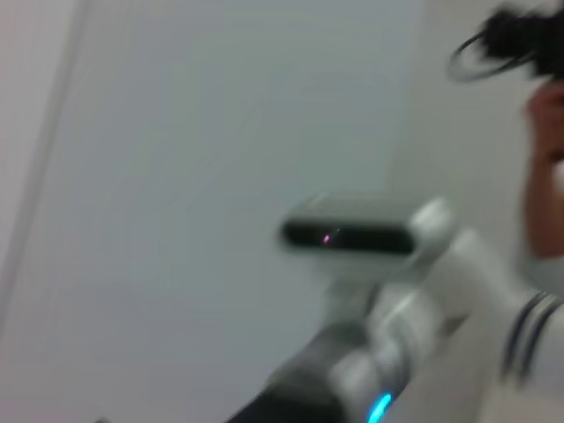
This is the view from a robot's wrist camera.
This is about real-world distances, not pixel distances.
Input: Between the spot at pixel column 211, row 336 and the spot at pixel column 273, row 264, how far is it?
Output: The distance is about 10.7 cm.
Input: Give the depth of the spot at pixel column 238, row 276 relative to the camera.
Output: It's about 82.5 cm away.
Input: In terms of distance from the camera, by what margin does the spot at pixel column 457, row 44 exceed the spot at pixel column 60, row 40?
Output: Around 100.9 cm, I think.
Input: What's the camera's distance to the spot at pixel column 273, row 264?
Output: 82.8 cm or so.
Input: What's the distance to the spot at pixel column 211, row 336 from the camera position?
Output: 81.7 cm.
Input: Depth estimate for the spot at pixel column 30, row 4, please.
Output: I'd estimate 73.0 cm.
